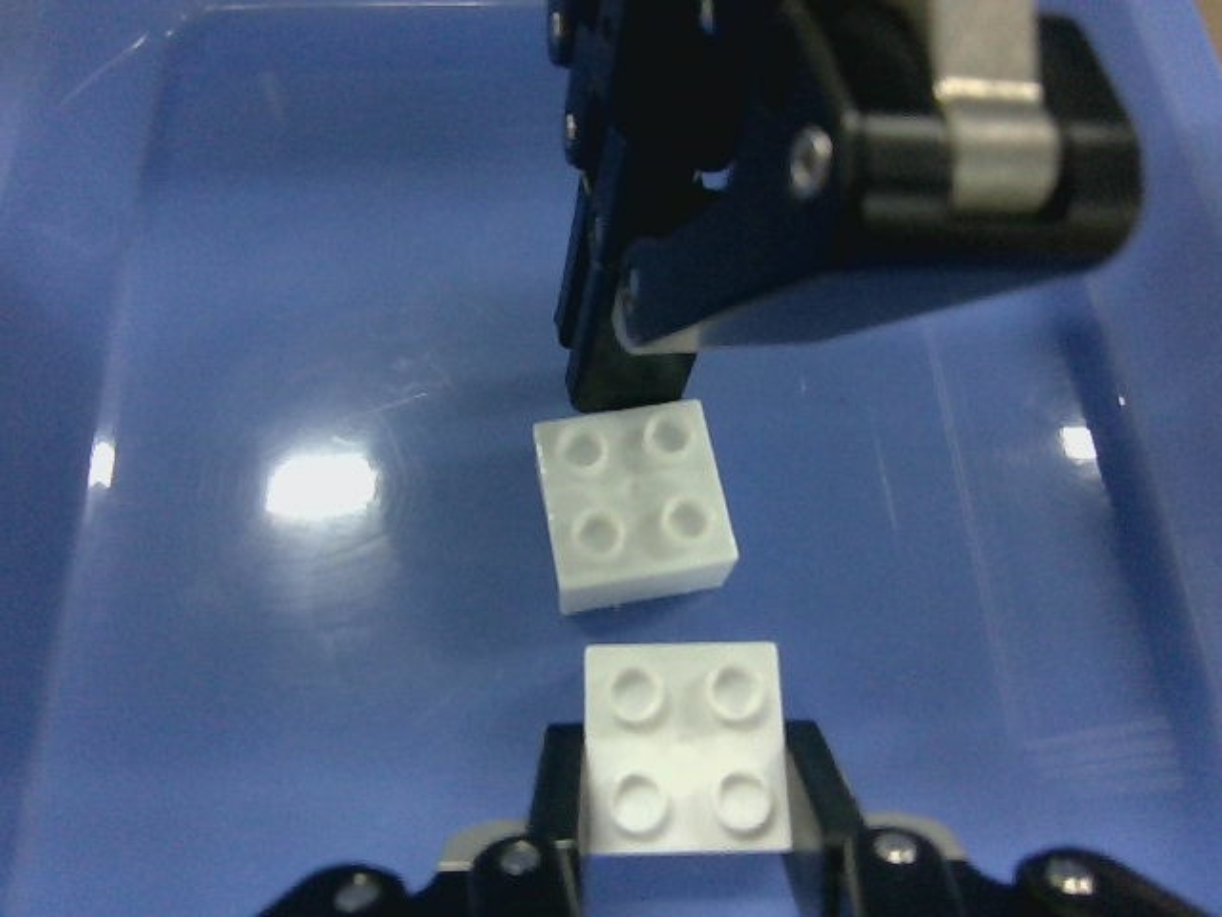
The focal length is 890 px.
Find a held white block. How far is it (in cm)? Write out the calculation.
Pixel: (686, 768)
Endpoints: (685, 644), (688, 853)
Size in pixels = sqrt((688 - 685)**2 + (853 - 644)**2) = 209 px
Real size ~ 3.1 cm
Depth = focal length * real size / size in pixels = 890 * 3.1 / 209 = 13.2 cm
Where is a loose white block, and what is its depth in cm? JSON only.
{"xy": [632, 503], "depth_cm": 15.6}
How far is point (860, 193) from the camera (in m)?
0.062
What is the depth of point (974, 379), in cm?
19.3
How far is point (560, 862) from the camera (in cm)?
11.4
